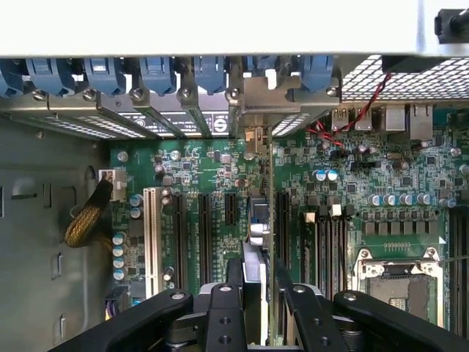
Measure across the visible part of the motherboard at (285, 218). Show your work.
Real span: about 27.5 cm
Endpoints: (113, 218), (450, 218)
Span in pixels = 450 - 113 = 337 px
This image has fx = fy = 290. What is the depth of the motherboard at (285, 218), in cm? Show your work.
Distance from the camera = focal length * real span / span in pixels = 290 * 27.5 / 337 = 23.7 cm
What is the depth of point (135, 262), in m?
0.230
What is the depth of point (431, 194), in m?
0.234
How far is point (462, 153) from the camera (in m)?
0.234
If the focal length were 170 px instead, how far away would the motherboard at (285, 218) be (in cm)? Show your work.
Distance from the camera = focal length * real span / span in pixels = 170 * 27.5 / 337 = 13.9 cm
